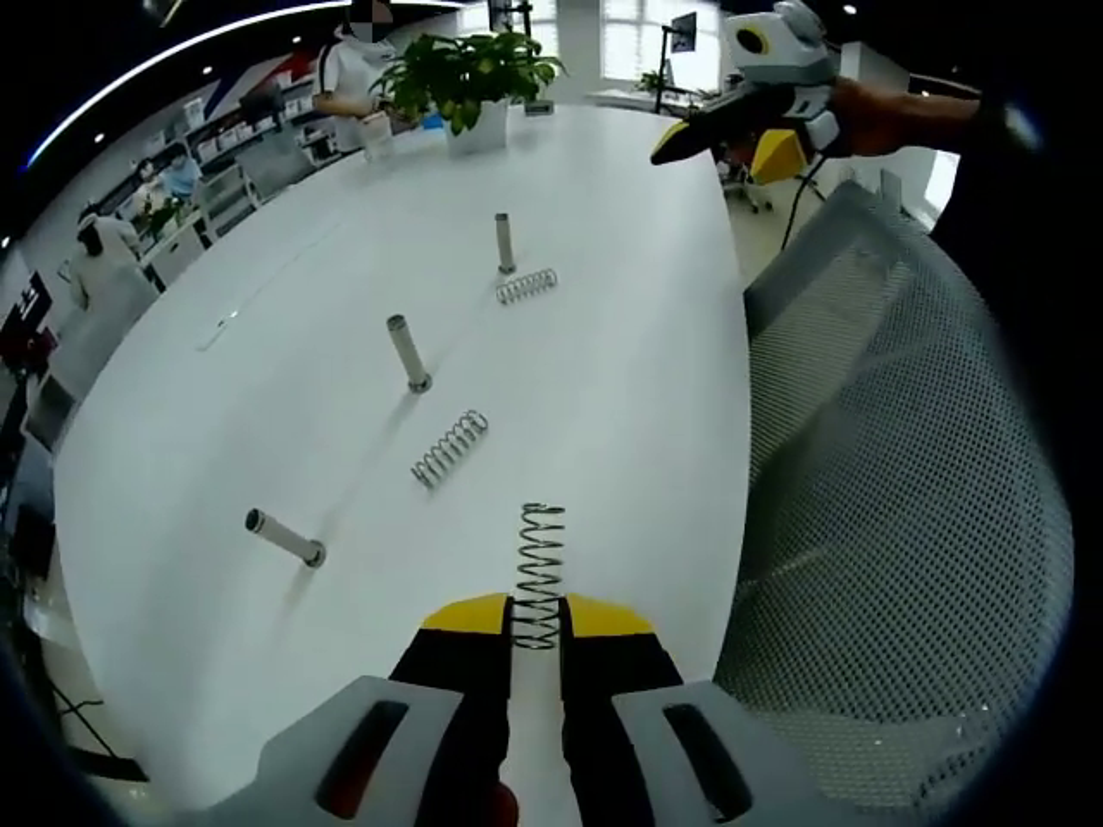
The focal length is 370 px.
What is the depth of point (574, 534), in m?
0.182
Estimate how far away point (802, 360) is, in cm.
25.6
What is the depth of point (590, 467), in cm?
20.3
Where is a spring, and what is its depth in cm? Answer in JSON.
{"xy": [438, 460], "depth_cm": 20.4}
